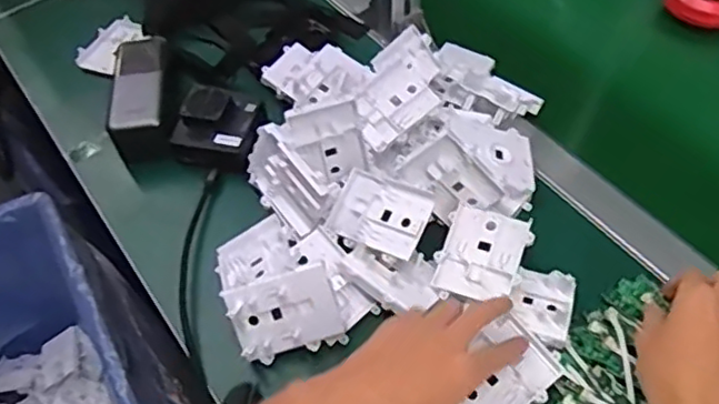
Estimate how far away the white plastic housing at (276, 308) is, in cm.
51.8
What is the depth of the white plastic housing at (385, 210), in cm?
56.9
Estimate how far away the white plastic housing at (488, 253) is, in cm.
54.9
